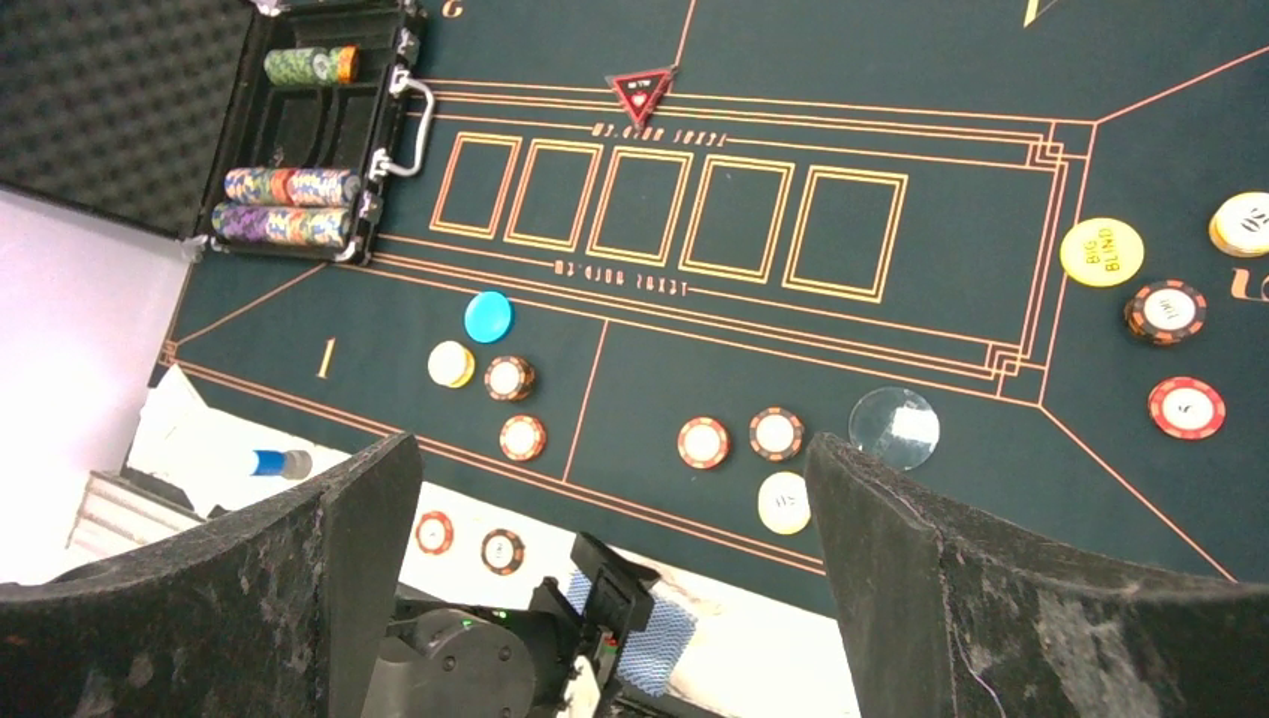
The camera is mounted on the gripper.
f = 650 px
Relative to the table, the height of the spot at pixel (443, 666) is 26.4 centimeters.
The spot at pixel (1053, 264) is 0.0 centimeters above the table.
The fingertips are 38.9 centimeters off the table.
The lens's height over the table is 52.9 centimeters.
